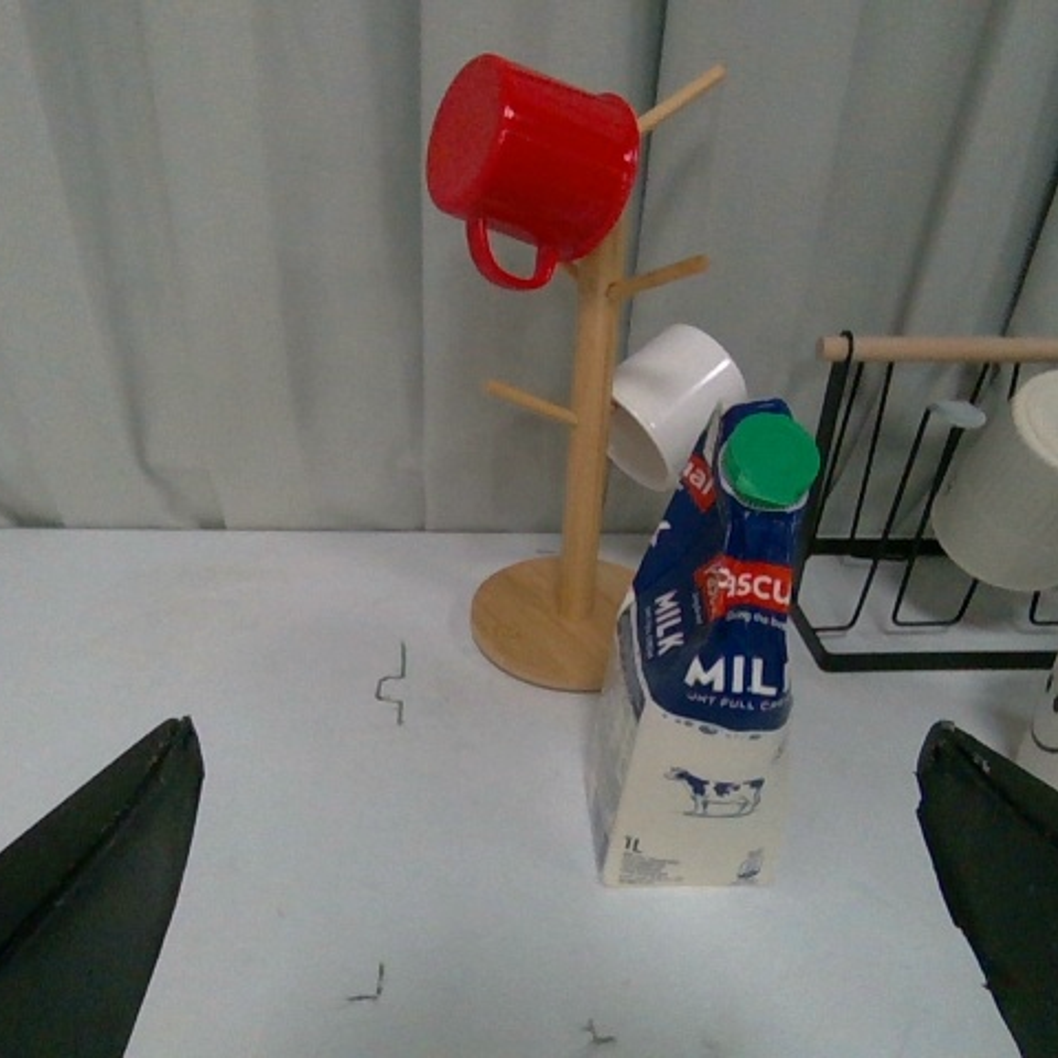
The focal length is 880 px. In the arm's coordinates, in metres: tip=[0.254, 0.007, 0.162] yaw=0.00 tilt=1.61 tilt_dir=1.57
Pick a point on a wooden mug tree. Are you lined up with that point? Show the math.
Wooden mug tree: at (543, 611)
Spot straight below the gripper: below the image
Offset right in the image ≈ 0.046 m
Offset up in the image ≈ 0.370 m
Image right, in the arm's axes = (cos(yaw), sin(yaw)) = (cos(0.00), sin(0.00)) = (1.000, 0.000)
Image up, in the arm's axes = (-sin(yaw), cos(yaw)) = (0.000, 1.000)
Move = offset right · image right + offset up · image up = 0.046 · (1.000, 0.000) + 0.370 · (0.000, 1.000) = (0.046, 0.370) m
Target = tip + move = (0.254, 0.007) + (0.046, 0.370) = (0.300, 0.377) m
Length of the move = √(0.046² + 0.370²) = 0.373 m
Lined up (within 0.02 m)? 0.373 ≥ 0.02, so no
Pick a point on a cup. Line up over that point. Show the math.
Cup: at (534, 155)
Spot straight below the gripper: below the image
Offset right in the image ≈ 0.020 m
Offset up in the image ≈ 0.302 m
Image right, in the arm's axes = (cos(yaw), sin(yaw)) = (cos(0.00), sin(0.00)) = (1.000, 0.000)
Image up, in the arm's axes = (-sin(yaw), cos(yaw)) = (0.000, 1.000)
Move = offset right · image right + offset up · image up = 0.020 · (1.000, 0.000) + 0.302 · (0.000, 1.000) = (0.020, 0.302) m
Target = tip + move = (0.254, 0.007) + (0.020, 0.302) = (0.274, 0.309) m
Length of the move = √(0.020² + 0.302²) = 0.303 m
Lined up already (within 0.02 m)? 0.303 ≥ 0.02, so no
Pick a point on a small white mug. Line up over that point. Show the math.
Small white mug: at (671, 384)
Spot straight below the gripper: below the image
Offset right in the image ≈ 0.103 m
Offset up in the image ≈ 0.364 m
Image right, in the arm's axes = (cos(yaw), sin(yaw)) = (cos(0.00), sin(0.00)) = (1.000, 0.000)
Image up, in the arm's axes = (-sin(yaw), cos(yaw)) = (0.000, 1.000)
Move = offset right · image right + offset up · image up = 0.103 · (1.000, 0.000) + 0.364 · (0.000, 1.000) = (0.103, 0.364) m
Target = tip + move = (0.254, 0.007) + (0.103, 0.364) = (0.357, 0.371) m
Length of the move = √(0.103² + 0.364²) = 0.378 m
Lined up already (within 0.02 m)? 0.378 ≥ 0.02, so no
